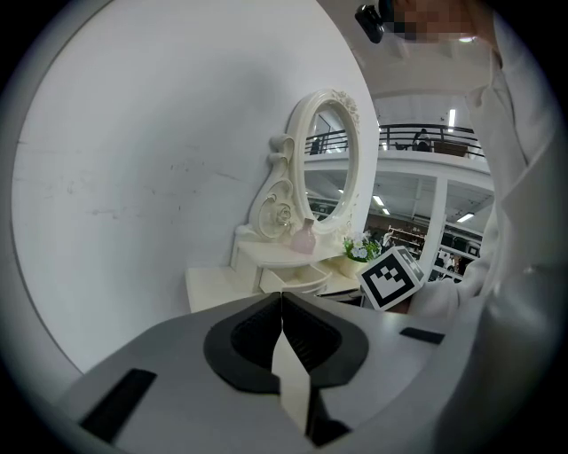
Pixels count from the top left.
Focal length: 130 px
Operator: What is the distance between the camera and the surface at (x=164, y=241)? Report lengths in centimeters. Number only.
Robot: 25.0
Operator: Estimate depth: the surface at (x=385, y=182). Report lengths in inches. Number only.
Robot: 116.7
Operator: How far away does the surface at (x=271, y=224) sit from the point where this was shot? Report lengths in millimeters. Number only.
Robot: 391
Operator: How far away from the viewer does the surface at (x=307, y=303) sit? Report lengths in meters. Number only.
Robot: 0.083
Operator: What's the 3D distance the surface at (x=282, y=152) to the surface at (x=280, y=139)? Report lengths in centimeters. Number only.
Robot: 3.9
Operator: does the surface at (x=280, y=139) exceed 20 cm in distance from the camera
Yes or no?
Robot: Yes.
